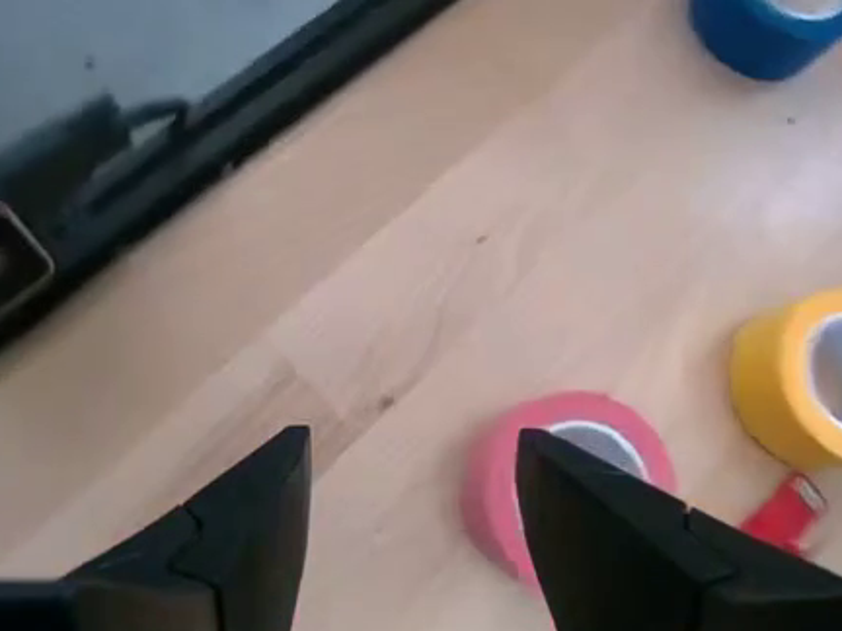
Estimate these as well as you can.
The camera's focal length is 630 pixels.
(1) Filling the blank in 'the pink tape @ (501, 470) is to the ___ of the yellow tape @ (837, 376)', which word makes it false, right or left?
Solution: Right.
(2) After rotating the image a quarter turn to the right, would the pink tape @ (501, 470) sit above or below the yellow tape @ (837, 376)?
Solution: Above.
